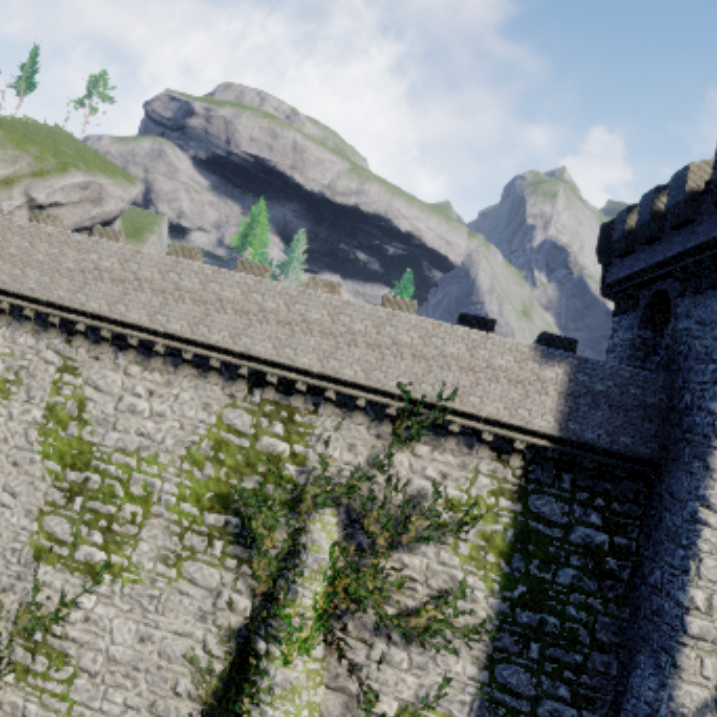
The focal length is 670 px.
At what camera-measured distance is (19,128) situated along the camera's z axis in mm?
63938

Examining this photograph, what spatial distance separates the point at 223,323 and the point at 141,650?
10.7m

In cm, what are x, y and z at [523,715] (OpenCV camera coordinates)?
(457, 1017, 2216)

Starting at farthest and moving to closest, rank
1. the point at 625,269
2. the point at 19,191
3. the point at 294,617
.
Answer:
1. the point at 19,191
2. the point at 625,269
3. the point at 294,617

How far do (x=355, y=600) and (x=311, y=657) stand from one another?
2.06 m

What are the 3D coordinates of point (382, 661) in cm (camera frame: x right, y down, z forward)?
(51, 877, 2177)

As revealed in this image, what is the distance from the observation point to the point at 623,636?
2215cm

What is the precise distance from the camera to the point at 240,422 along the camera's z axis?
22552mm

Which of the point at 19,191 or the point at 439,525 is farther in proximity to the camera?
the point at 19,191

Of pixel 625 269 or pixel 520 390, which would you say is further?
pixel 625 269

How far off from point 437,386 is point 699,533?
766 cm

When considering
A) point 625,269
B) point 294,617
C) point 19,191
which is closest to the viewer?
point 294,617

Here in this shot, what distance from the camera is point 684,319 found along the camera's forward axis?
2205cm

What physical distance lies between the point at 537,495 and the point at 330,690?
8.71 metres

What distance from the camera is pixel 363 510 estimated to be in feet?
72.2

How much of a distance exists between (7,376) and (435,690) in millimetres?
17179

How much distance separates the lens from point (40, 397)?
22.7 metres

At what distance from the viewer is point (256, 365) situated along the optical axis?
72.8 feet

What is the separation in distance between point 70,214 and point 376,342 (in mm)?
51269

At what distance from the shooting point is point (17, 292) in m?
22.3

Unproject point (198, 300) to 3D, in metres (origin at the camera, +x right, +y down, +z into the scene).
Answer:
(-5.52, -2.05, 22.19)

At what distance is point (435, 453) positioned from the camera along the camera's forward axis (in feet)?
73.5

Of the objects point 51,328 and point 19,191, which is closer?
point 51,328
